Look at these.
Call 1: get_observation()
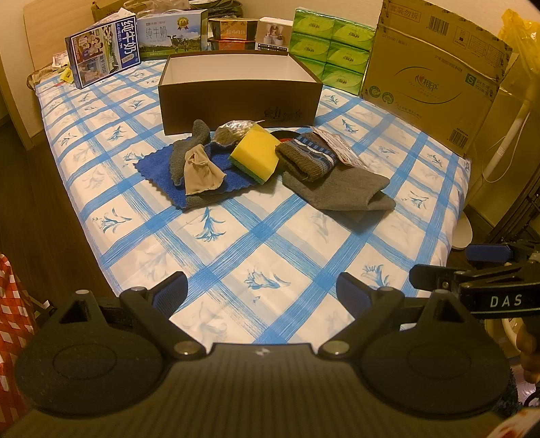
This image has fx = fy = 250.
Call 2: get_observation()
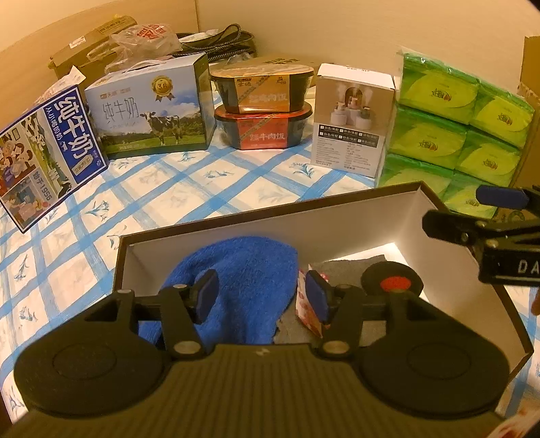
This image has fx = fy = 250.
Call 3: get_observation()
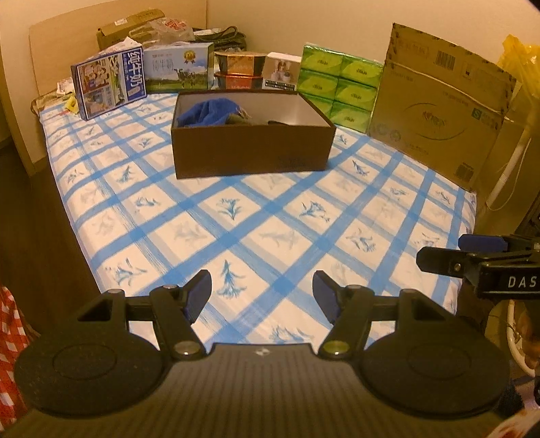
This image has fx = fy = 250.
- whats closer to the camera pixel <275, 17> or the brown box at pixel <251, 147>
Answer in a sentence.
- For pixel <275, 17> versus the brown box at pixel <251, 147>, closer to the camera is the brown box at pixel <251, 147>.
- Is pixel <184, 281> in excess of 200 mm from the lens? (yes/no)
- yes
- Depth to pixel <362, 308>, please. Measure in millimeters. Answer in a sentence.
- Pixel <362, 308> lies at roughly 83 mm from the camera.
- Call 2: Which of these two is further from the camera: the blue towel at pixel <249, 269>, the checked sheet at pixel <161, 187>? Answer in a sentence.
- Looking at the blue towel at pixel <249, 269> and the checked sheet at pixel <161, 187>, the one further back is the checked sheet.
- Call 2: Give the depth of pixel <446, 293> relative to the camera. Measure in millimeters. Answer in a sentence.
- From the lens, pixel <446, 293> is about 245 mm away.
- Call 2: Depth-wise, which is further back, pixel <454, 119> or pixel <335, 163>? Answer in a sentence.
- As for pixel <454, 119> and pixel <335, 163>, the farther away is pixel <335, 163>.
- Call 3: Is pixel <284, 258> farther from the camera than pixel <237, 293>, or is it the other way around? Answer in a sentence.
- Comparing pixel <284, 258> with pixel <237, 293>, the object at greater depth is pixel <284, 258>.
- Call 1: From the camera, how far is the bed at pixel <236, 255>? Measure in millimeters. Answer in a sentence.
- The range from the camera to the bed at pixel <236, 255> is 344 mm.
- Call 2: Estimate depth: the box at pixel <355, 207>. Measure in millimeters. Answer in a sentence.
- Relative to the camera, the box at pixel <355, 207> sits at a depth of 266 mm.
